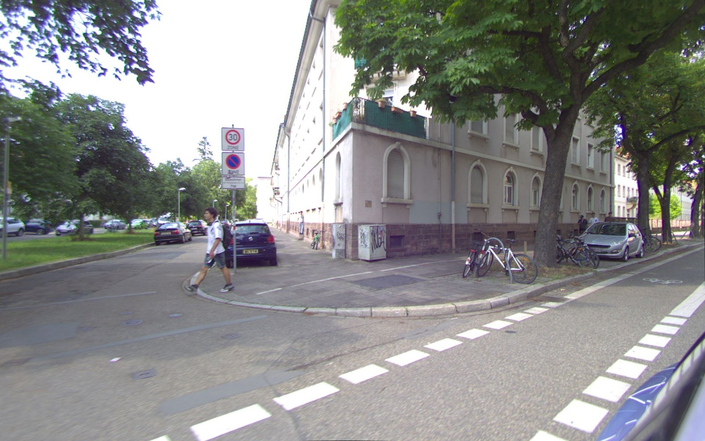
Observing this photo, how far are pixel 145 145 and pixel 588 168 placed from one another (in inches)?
1400

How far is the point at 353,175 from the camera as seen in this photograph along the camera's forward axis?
1130cm

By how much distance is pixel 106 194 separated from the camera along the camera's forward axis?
987 inches

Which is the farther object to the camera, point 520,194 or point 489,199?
point 520,194

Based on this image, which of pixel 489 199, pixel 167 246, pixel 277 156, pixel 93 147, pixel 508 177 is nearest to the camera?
pixel 489 199

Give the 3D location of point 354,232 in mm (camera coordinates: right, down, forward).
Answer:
(212, 467, 11175)

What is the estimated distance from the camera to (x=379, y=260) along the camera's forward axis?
36.4 feet

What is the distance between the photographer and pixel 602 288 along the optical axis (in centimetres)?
814

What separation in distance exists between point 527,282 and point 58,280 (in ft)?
35.9

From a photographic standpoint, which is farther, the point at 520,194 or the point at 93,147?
the point at 93,147

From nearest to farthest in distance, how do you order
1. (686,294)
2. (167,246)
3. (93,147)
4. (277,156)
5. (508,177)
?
(686,294) → (508,177) → (167,246) → (93,147) → (277,156)

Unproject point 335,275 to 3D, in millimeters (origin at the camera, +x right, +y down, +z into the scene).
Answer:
(-294, 1369, 8850)

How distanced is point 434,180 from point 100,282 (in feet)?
35.8

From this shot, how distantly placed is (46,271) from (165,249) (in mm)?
8446

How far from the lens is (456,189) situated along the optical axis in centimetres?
1472

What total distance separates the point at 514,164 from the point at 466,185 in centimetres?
442

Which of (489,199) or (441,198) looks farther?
(489,199)

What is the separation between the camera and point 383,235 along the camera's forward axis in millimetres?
11200

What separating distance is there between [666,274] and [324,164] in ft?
39.8

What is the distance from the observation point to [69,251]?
14837 millimetres

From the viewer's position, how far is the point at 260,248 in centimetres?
1137

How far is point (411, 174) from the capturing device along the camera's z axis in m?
12.9

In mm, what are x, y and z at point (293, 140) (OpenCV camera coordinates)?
(-4825, -6438, 32221)
